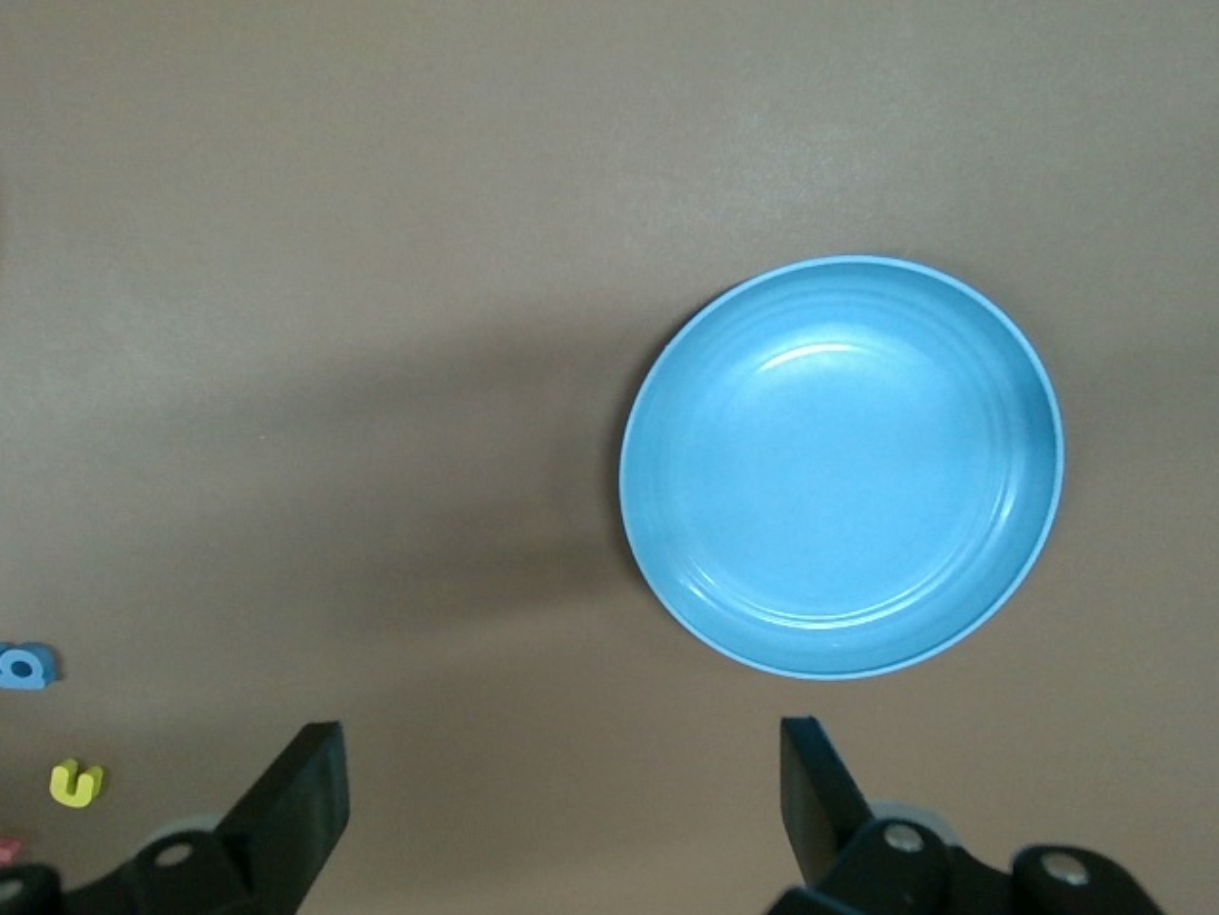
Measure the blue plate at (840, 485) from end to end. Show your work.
True span ≈ 19.5 cm
Edge pixels: (621, 467), (1063, 467)
Apparent span = 1063 − 621 = 442 px
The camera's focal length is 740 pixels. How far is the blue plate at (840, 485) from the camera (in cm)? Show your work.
Distance from the camera = focal length × true span ÷ apparent span = 740 × 19.5 ÷ 442 = 32.6 cm
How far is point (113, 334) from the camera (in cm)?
35.4
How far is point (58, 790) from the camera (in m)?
0.412
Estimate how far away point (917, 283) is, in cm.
31.4
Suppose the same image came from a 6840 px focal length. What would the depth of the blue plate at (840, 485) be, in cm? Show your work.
Distance from the camera = focal length × true span ÷ apparent span = 6840 × 19.5 ÷ 442 = 301.8 cm
